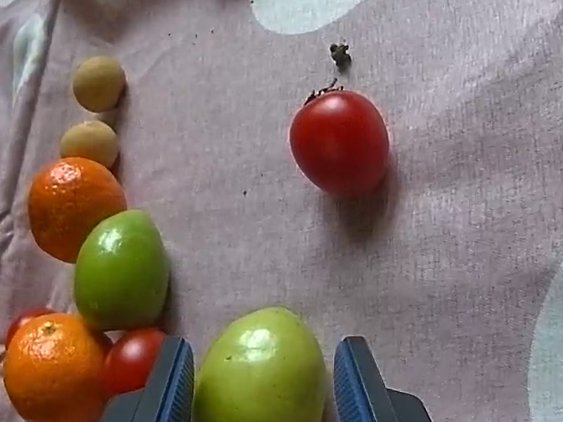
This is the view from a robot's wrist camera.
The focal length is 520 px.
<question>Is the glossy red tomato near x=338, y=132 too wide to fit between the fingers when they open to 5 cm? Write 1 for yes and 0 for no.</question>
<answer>0</answer>
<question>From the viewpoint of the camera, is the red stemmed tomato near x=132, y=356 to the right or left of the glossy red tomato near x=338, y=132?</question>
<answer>left</answer>
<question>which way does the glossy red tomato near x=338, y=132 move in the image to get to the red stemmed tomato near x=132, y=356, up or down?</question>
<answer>down</answer>
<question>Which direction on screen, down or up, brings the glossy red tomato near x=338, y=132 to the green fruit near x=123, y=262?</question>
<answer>down</answer>
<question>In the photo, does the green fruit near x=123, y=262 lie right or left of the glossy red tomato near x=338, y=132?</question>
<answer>left</answer>
